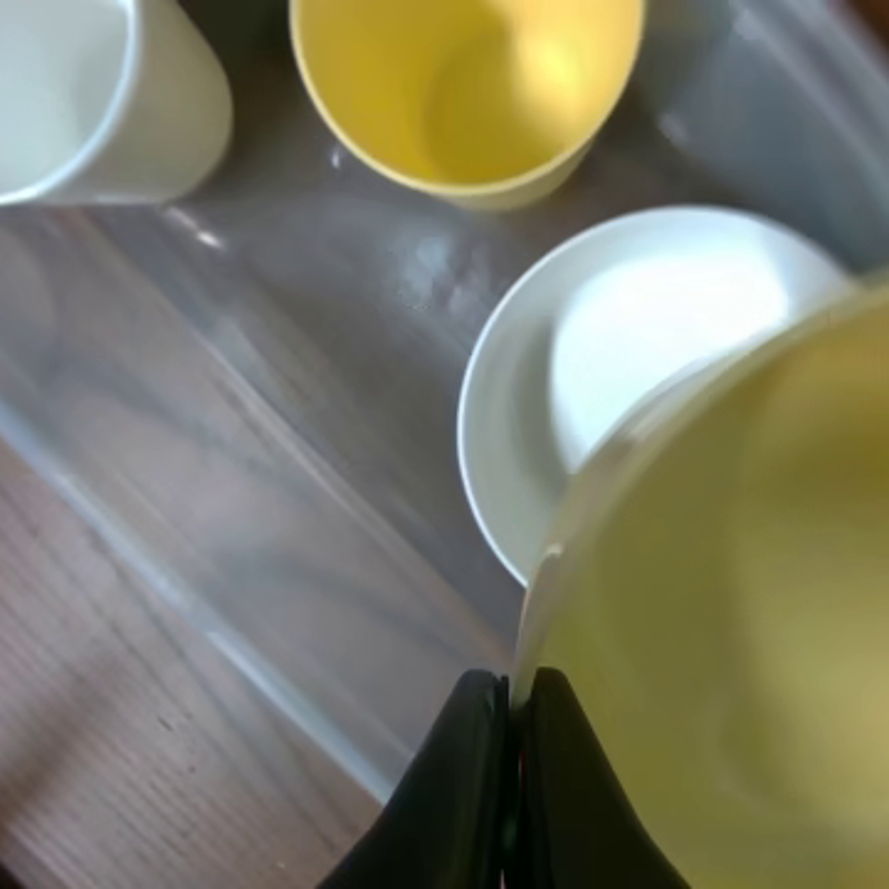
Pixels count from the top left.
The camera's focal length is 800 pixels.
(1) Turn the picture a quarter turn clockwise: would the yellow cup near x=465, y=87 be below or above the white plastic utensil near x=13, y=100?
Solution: Below.
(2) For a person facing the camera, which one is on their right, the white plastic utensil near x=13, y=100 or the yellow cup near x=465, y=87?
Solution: The white plastic utensil.
